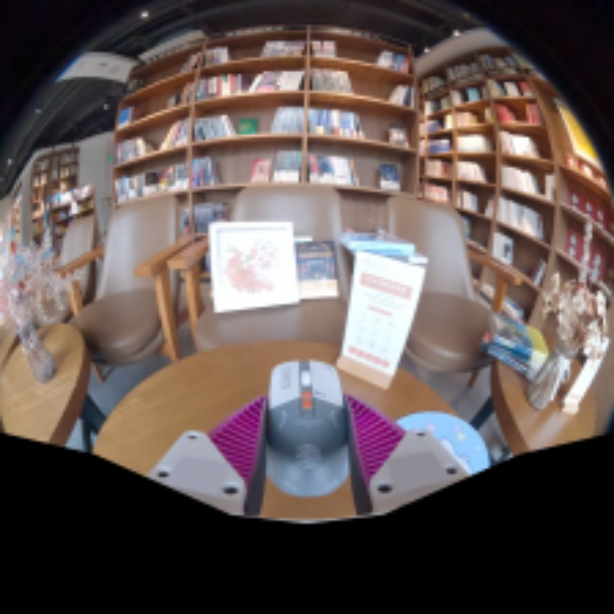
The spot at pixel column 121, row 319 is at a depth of 67 cm.
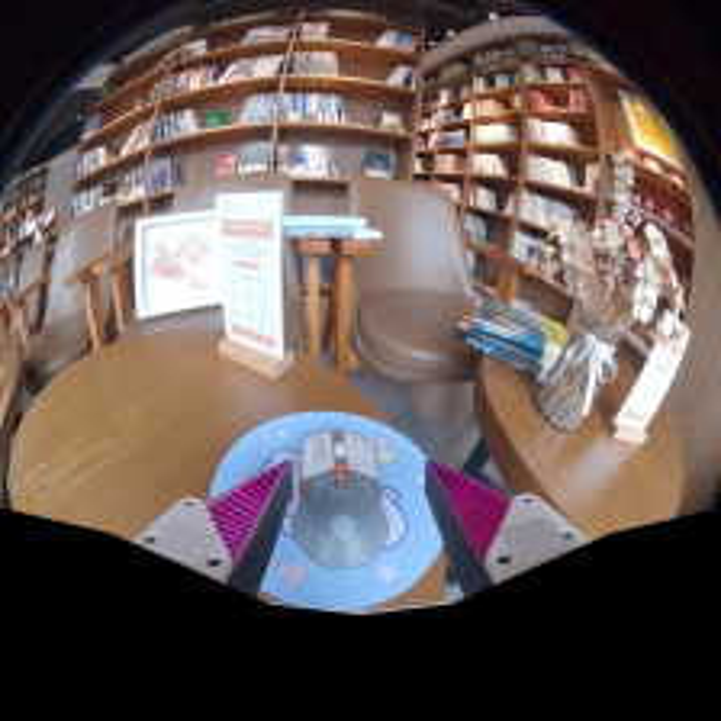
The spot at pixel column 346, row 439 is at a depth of 23 cm.
